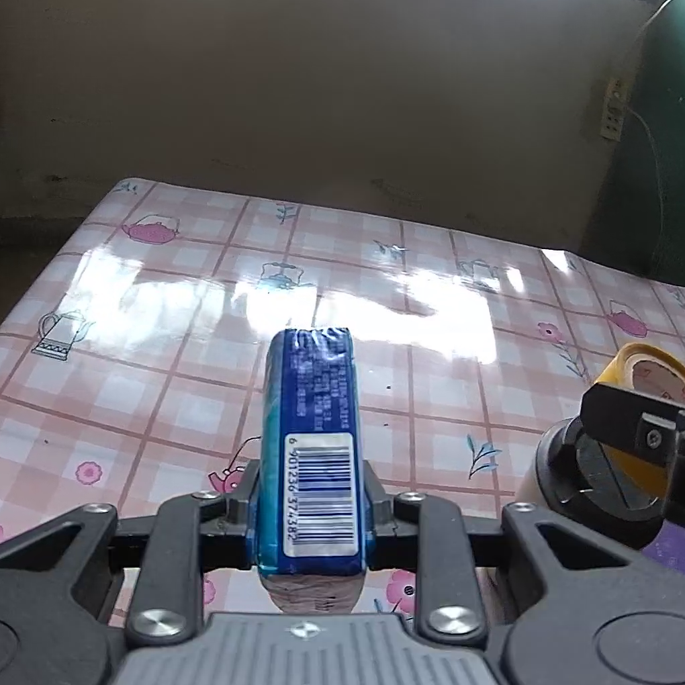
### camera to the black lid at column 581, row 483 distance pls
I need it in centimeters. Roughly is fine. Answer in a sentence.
The range from the camera to the black lid at column 581, row 483 is 22 cm.

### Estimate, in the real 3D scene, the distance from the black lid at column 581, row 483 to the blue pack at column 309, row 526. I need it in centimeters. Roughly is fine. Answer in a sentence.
The blue pack at column 309, row 526 lies at a distance from the black lid at column 581, row 483 of about 18 cm.

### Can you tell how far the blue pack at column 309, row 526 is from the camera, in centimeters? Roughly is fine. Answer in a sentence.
Measured from the camera, the blue pack at column 309, row 526 is 10 cm away.

